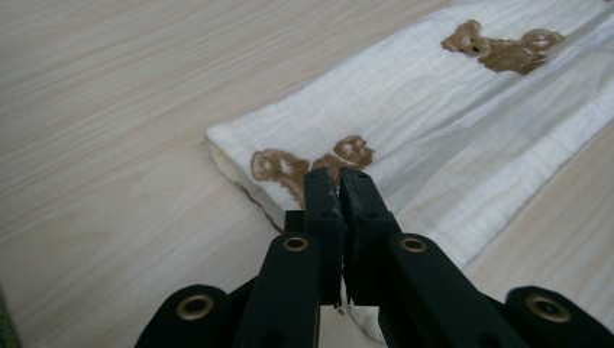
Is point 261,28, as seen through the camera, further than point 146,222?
Yes

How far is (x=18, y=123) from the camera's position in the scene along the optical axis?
0.192 meters

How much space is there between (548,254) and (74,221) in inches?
9.73

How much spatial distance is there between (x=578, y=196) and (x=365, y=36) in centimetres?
17.1

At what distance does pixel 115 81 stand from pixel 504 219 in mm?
255

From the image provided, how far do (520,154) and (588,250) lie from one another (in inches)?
2.40

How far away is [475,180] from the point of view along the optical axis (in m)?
0.181

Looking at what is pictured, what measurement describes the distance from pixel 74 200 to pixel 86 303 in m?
0.056

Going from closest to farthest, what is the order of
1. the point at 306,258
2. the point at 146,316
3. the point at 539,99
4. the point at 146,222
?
1. the point at 306,258
2. the point at 146,316
3. the point at 146,222
4. the point at 539,99

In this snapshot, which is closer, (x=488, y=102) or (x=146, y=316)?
(x=146, y=316)

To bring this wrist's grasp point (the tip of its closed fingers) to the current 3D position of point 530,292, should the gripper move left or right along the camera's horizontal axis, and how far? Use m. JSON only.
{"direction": "right", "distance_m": 0.033}

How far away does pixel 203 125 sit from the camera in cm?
19.4

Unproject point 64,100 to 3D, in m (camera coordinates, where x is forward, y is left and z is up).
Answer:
(0.201, 0.157, 0.047)

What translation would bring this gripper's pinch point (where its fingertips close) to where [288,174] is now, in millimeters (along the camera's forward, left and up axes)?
(61, 20, 7)

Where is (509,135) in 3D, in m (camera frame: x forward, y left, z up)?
(0.197, -0.127, 0.024)

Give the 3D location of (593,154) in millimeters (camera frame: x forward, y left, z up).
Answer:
(192, -176, 12)

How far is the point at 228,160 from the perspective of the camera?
177 mm

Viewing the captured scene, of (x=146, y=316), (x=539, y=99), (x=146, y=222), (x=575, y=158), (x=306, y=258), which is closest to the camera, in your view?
(x=306, y=258)

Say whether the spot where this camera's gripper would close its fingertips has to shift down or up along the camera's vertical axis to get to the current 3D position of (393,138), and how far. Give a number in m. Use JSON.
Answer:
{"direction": "up", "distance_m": 0.029}

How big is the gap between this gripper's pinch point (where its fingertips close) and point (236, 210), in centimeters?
7.3

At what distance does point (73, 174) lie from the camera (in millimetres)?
176

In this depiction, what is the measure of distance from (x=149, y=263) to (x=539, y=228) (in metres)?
0.204

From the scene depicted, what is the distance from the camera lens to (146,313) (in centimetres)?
14.4

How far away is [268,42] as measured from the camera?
232mm

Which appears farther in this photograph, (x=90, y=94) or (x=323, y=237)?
(x=90, y=94)

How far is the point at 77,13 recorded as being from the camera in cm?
24.2

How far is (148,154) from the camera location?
0.602 feet
